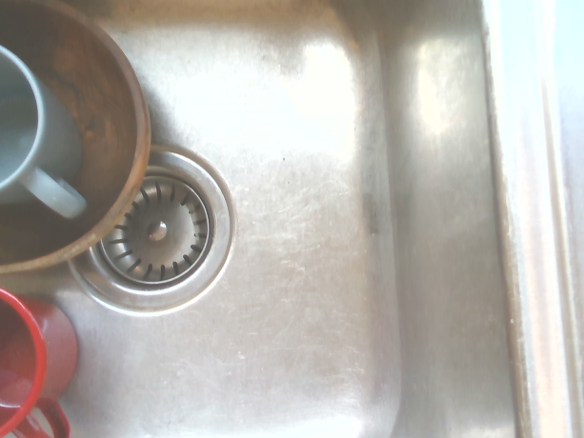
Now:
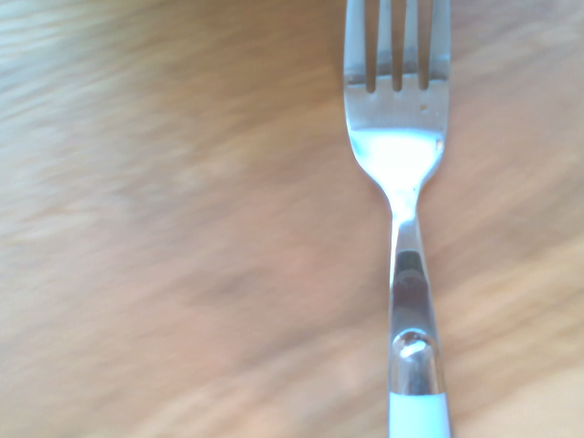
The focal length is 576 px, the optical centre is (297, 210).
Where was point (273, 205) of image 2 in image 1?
out of view
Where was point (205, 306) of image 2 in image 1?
out of view
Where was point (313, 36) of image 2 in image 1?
out of view
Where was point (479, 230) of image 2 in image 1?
out of view
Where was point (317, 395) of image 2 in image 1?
out of view
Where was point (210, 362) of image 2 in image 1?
out of view
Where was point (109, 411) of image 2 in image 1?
out of view
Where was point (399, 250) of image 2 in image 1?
out of view
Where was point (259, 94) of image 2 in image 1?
out of view
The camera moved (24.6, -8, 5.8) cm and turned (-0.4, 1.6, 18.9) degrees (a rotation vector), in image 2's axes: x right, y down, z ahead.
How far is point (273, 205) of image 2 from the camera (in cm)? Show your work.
Match in image 1: out of view, so can't triangulate
Depth ≈ 16.8 cm
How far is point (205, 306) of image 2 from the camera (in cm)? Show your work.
Match in image 1: out of view, so can't triangulate
Depth ≈ 16.7 cm
